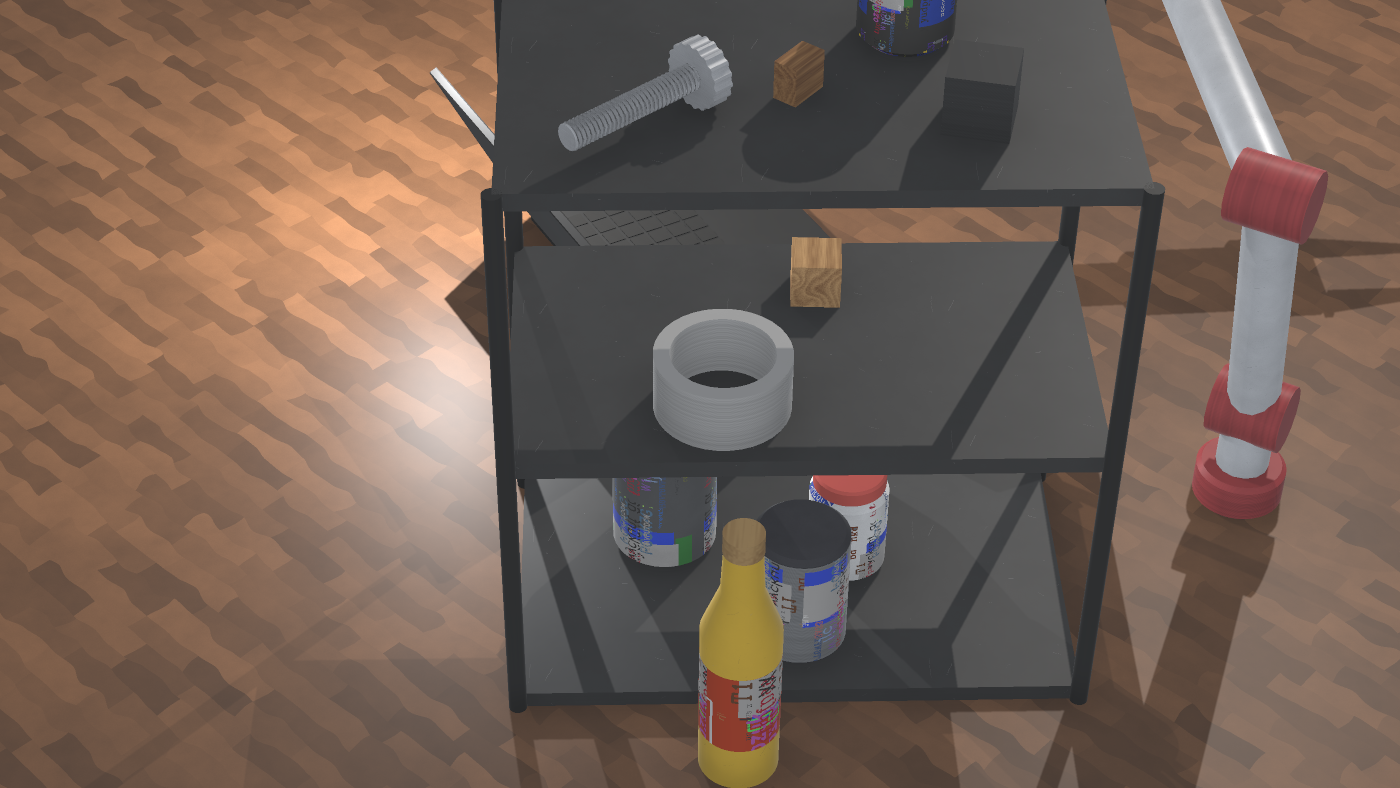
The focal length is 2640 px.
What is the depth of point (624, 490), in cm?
205.8
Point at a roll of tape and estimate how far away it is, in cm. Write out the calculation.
Location: (722, 407)
Edge pixels: (653, 380), (792, 380)
Apparent span = 792 - 653 = 139 px
Physical span ≈ 9.7 cm
Distance = focal length × physical span / apparent span = 2640 × 9.7 / 139 = 184.2 cm
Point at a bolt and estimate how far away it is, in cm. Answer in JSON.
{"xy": [684, 79], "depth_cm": 174.1}
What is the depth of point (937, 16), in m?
1.794
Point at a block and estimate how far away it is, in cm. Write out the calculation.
Location: (798, 73)
Edge pixels: (797, 105), (800, 42)
Apparent span = √((800 - 797)² + (105 - 42)²) = 63 px
Physical span ≈ 4.2 cm
Distance = focal length × physical span / apparent span = 2640 × 4.2 / 63 = 176.0 cm
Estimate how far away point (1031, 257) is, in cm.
202.9
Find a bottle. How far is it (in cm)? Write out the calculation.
Location: (740, 666)
Edge pixels: (699, 652), (782, 653)
Apparent span = √((782 - 699)² + (653 - 652)²) = 83 px
Physical span ≈ 5.9 cm
Distance = focal length × physical span / apparent span = 2640 × 5.9 / 83 = 187.7 cm
